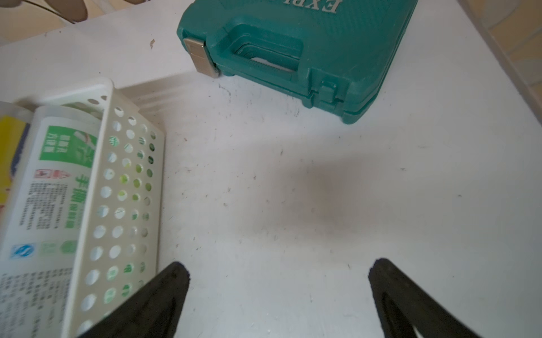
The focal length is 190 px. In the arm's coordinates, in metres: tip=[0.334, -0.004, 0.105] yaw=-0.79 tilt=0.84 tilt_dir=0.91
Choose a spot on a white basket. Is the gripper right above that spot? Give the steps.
White basket: pixel (128, 157)
Where the gripper would land: (287, 260)
Error right in the picture: about -0.145 m
Error up in the picture: about 0.083 m
Picture right, in the arm's axes = (cos(yaw), sin(yaw)) = (cos(-0.79), sin(-0.79)) = (0.704, -0.710)
Picture up, in the arm's axes = (-sin(yaw), cos(yaw)) = (0.710, 0.704)
Move = error right * picture right + error up * picture up = -0.145 * (0.704, -0.710) + 0.083 * (0.710, 0.704) = (-0.043, 0.161) m
New position = tip + move = (0.334, -0.004) + (-0.043, 0.161) = (0.291, 0.157) m
Length of the move = sqrt((-0.043)^2 + 0.161^2) = 0.167 m
Lined up (within 0.02 m)? 0.167 >= 0.02, so no
